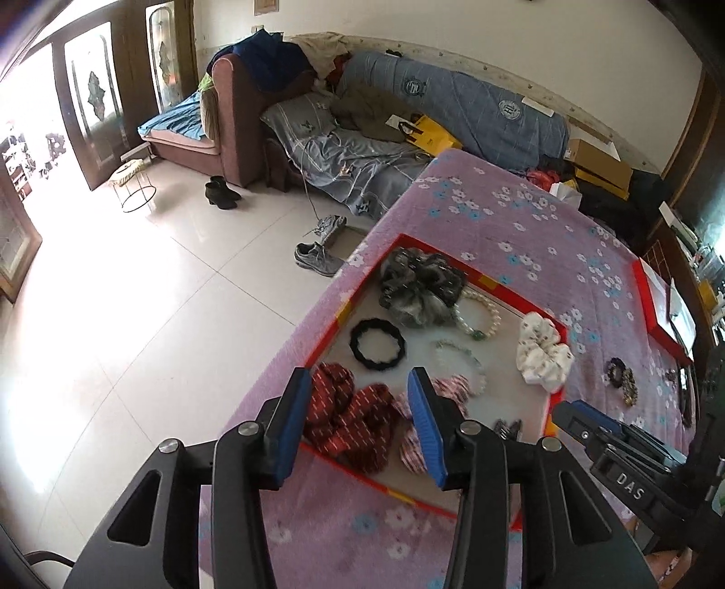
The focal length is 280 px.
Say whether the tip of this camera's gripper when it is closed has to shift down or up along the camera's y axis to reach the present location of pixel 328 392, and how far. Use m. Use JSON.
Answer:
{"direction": "down", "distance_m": 0.037}

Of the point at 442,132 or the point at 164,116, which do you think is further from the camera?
the point at 164,116

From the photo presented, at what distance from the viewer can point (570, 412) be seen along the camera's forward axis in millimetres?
146

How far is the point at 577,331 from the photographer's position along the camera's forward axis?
0.334 meters

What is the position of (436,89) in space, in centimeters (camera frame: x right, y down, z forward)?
(43.2, -123.0, 121.9)

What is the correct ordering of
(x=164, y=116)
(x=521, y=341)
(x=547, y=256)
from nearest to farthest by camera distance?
(x=521, y=341) → (x=547, y=256) → (x=164, y=116)

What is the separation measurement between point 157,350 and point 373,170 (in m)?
1.286

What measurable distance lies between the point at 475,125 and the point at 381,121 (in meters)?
0.537

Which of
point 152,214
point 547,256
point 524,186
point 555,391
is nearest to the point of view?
point 555,391

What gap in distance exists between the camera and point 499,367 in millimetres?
281

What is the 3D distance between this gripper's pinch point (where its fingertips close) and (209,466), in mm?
81

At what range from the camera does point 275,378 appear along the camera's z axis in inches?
9.78

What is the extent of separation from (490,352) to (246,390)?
941 mm

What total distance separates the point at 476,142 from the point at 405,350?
1.495 meters

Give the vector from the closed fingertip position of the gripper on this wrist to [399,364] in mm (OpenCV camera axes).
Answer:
(38, 26, 140)

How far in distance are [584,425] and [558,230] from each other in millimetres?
504

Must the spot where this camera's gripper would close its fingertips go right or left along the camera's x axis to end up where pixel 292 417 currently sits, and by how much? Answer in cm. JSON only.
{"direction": "left", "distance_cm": 2.4}

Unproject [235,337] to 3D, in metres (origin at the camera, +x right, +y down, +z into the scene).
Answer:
(-0.529, 0.147, 1.084)

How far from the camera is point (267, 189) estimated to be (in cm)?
165.0

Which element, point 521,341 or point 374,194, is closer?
point 521,341

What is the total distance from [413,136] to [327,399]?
1489 mm

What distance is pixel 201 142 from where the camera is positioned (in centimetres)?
139.3

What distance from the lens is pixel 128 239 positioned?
4.427ft

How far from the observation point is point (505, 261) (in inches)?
15.41

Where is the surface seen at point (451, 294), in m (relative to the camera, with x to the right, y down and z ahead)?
(0.096, -0.009, 0.285)

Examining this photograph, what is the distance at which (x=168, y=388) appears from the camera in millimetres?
917

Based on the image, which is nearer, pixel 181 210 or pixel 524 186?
pixel 524 186
